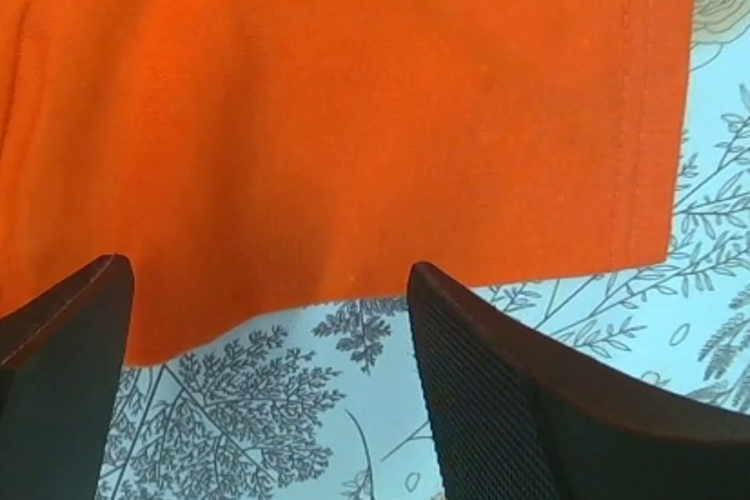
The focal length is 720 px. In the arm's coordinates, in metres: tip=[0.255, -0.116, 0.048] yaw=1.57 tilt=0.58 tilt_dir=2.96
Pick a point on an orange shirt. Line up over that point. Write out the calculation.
Orange shirt: pixel (271, 22)
Going straight down, the gripper lands at: (250, 219)
Error right in the image ~ 0.006 m
Error up in the image ~ 0.049 m
Image right, in the arm's axes = (cos(yaw), sin(yaw)) = (cos(1.57), sin(1.57)) = (0.001, 1.000)
Image up, in the arm's axes = (-sin(yaw), cos(yaw)) = (-1.000, 0.001)
Move = error right * image right + error up * image up = 0.006 * (0.001, 1.000) + 0.049 * (-1.000, 0.001) = (-0.049, 0.006) m
Goal = tip + move = (0.255, -0.116) + (-0.049, 0.006) = (0.206, -0.110) m
Length of the move = sqrt((-0.049)**2 + 0.006**2) = 0.049 m
Lined up before moving (within 0.02 m)? 0.049 >= 0.02, so no
